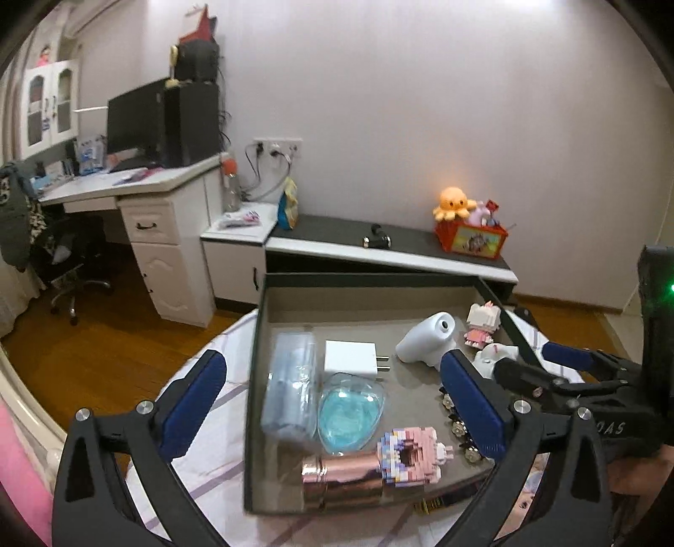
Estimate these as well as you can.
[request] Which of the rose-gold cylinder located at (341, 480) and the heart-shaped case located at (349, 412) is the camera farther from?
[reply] The heart-shaped case.
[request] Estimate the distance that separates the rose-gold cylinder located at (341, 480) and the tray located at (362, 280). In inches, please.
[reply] About 8.3in.
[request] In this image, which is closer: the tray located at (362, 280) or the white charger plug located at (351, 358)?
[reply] The white charger plug.
